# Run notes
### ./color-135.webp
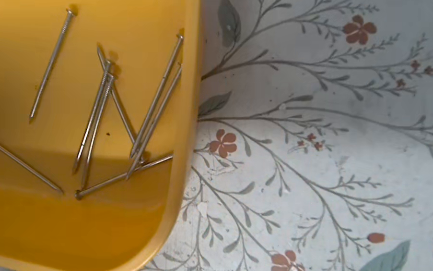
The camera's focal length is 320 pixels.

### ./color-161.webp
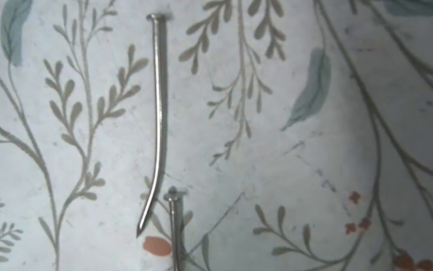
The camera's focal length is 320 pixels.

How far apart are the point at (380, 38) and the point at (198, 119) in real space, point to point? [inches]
approx. 2.5 inches
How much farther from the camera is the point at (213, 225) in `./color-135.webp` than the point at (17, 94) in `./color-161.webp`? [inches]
3.3 inches
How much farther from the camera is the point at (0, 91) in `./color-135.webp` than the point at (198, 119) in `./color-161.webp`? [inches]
4.0 inches
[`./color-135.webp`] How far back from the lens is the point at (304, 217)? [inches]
approx. 7.4 inches
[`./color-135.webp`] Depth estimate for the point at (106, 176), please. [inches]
approx. 8.0 inches
